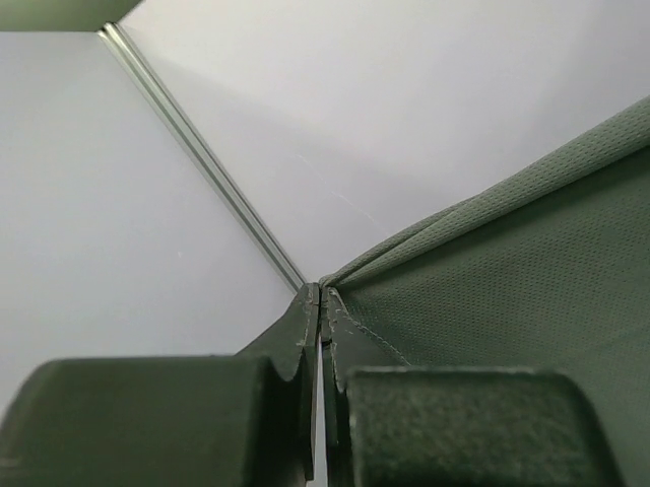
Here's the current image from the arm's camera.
viewer distance to point <20, 87> = 46.8 cm
point <265, 305> depth from viewpoint = 70.8 cm
Euclidean distance point <20, 87> to point <204, 190> = 29.3 cm
camera depth of point <396, 39> = 63.2 cm
depth order point <124, 175> vs point <204, 190> - farther = point <204, 190>
